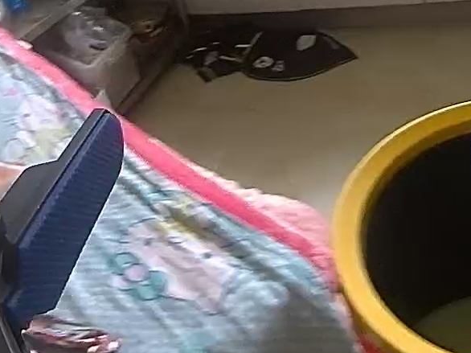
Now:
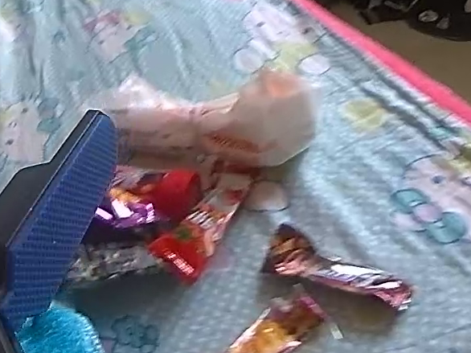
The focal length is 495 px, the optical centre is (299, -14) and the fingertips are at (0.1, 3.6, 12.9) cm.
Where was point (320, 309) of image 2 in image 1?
out of view
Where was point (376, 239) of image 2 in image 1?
[94, 299]
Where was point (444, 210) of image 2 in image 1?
[151, 269]
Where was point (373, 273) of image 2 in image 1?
[85, 329]
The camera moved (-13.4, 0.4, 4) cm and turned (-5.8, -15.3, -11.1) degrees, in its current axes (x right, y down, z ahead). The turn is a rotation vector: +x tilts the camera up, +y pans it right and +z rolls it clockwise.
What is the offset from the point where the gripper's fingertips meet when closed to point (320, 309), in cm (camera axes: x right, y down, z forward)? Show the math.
Same point in image 1: out of view, so can't triangulate
Estimated depth ≈ 20.9 cm
Right of the camera ≈ 1.1 cm
Down from the camera ≈ 16.1 cm
Offset = (right, down, depth) − fingertips = (1.1, 16.1, 20.9) − (0.1, 3.6, 12.9) = (1.0, 12.5, 8.0) cm
Is that point where the fingertips would close? no
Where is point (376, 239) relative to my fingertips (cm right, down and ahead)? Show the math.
Same point in image 1: (94, 299)
Lens distortion: too large to triangulate
Estimated depth ≈ 25.2 cm
Right of the camera ≈ 4.4 cm
Down from the camera ≈ 14.3 cm
Offset = (right, down, depth) − fingertips = (4.4, 14.3, 25.2) − (0.1, 3.6, 12.9) = (4.3, 10.7, 12.3) cm
Is that point where the fingertips would close? no
